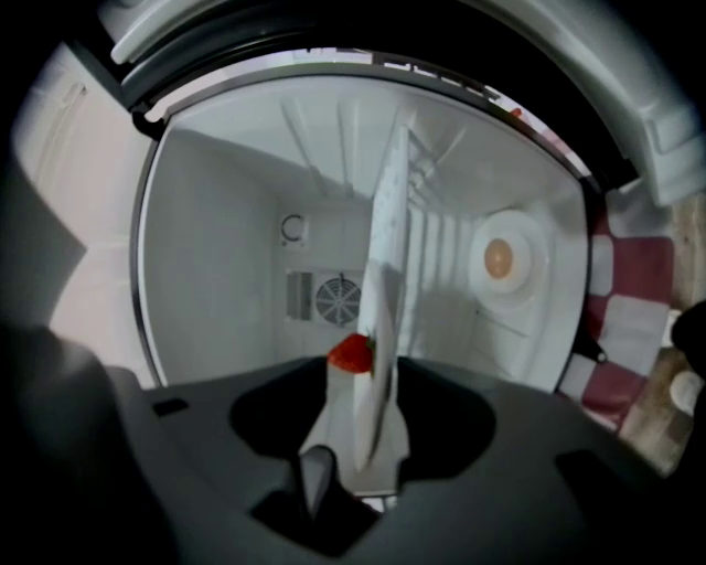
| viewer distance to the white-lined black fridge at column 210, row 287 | 0.146 m. |
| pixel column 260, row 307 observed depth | 0.252 m. |
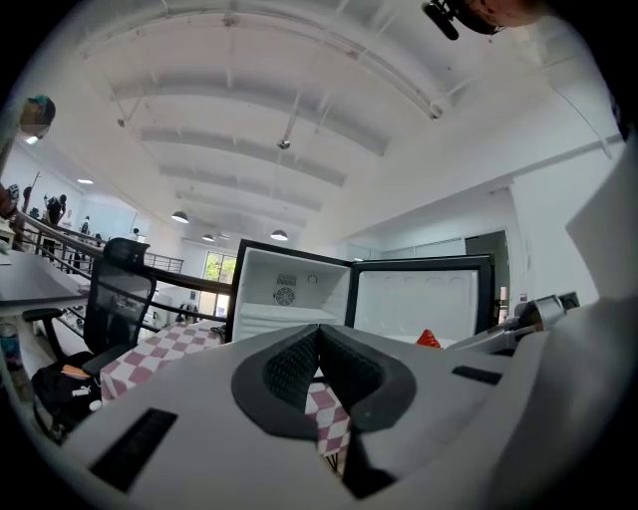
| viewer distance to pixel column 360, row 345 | 0.075 m. |
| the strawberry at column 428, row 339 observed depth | 0.135 m. |
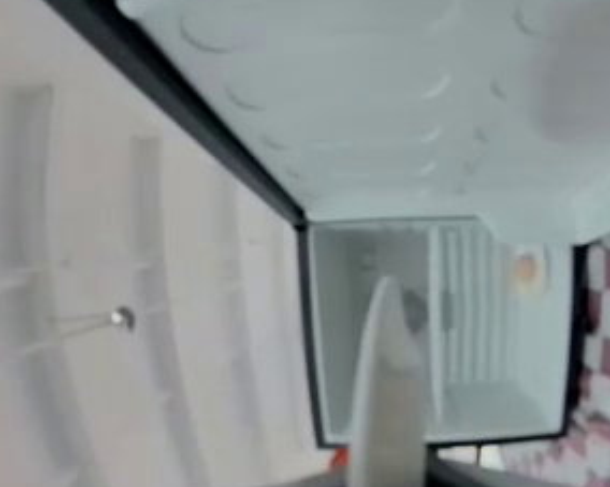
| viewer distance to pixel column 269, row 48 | 0.184 m. |
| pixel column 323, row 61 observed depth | 0.190 m. |
